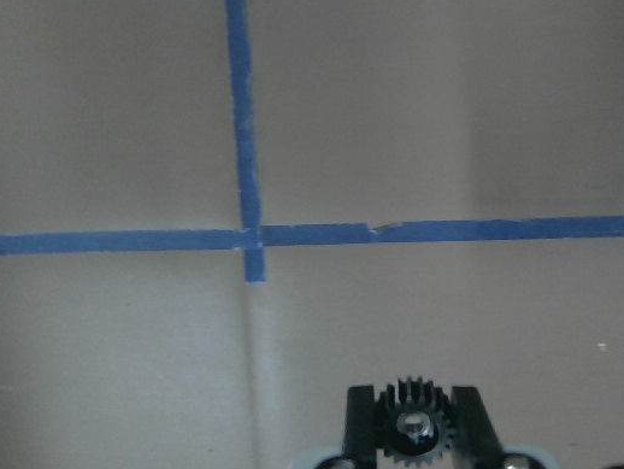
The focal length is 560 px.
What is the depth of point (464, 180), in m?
0.260
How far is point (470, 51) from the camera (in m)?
0.251
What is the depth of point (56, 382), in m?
0.279
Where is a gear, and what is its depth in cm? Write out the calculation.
Position in the image: (414, 431)
Edge pixels: (411, 377), (417, 465)
Size in pixels = sqrt((417 - 411)**2 + (465 - 377)**2) = 88 px
Actual size ~ 2.1 cm
Depth = focal length * actual size / size in pixels = 560 * 2.1 / 88 = 13.4 cm
